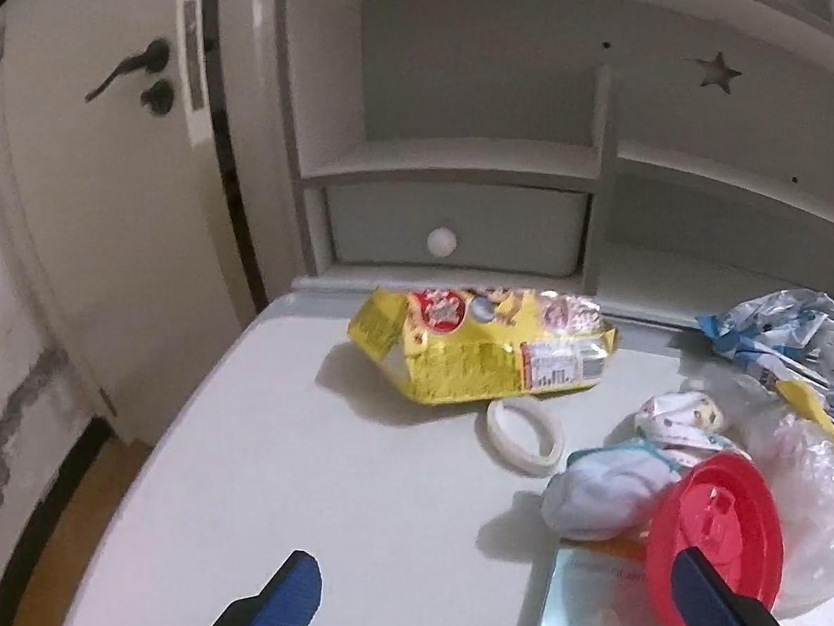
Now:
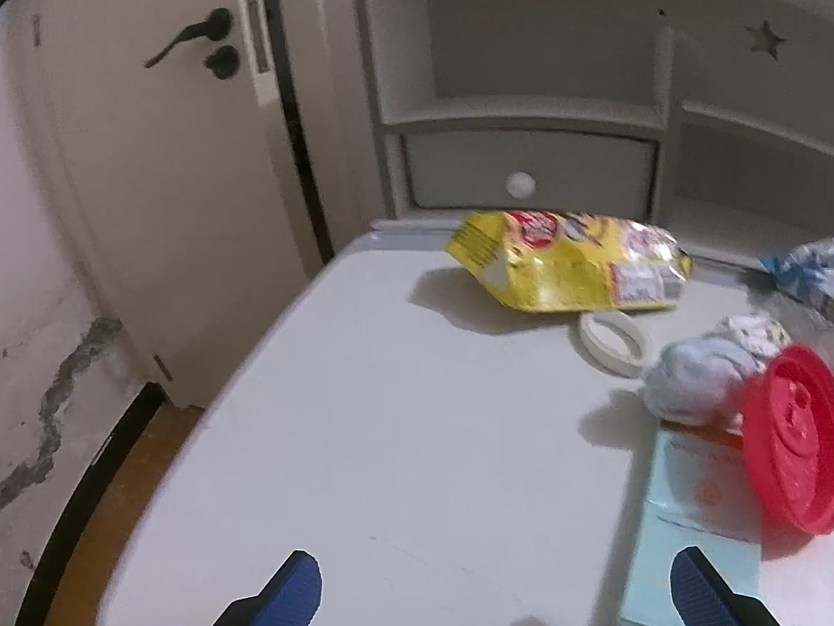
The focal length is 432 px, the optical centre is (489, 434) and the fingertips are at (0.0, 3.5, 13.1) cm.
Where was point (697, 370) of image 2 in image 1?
[598, 491]
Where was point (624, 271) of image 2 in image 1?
[538, 352]
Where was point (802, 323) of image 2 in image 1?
[737, 400]
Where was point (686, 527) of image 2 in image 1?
out of view
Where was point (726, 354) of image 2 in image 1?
[633, 470]
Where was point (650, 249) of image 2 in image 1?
[569, 323]
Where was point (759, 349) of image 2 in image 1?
[683, 440]
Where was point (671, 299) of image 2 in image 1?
[592, 378]
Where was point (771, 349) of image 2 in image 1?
[697, 437]
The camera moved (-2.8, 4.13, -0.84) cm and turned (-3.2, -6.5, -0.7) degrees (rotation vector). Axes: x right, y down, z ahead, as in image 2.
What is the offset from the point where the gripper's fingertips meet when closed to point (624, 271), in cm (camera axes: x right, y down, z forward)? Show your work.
Match in image 1: (538, 352)
Lens distortion: too large to triangulate
Estimated depth ≈ 24.9 cm
Right of the camera ≈ 8.6 cm
Down from the camera ≈ -10.2 cm
Offset = (right, down, depth) - fingertips = (8.6, -10.2, 24.9) - (0.0, 3.5, 13.1) = (8.6, -13.7, 11.8) cm
Would the fingertips close on that exact spot? no
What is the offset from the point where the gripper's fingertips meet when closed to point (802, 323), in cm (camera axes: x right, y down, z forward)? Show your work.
Match in image 1: (737, 400)
Lens distortion: too large to triangulate
Estimated depth ≈ 22.0 cm
Right of the camera ≈ 20.5 cm
Down from the camera ≈ -7.2 cm
Offset = (right, down, depth) - fingertips = (20.5, -7.2, 22.0) - (0.0, 3.5, 13.1) = (20.5, -10.7, 8.9) cm
Would the fingertips close on that exact spot? no
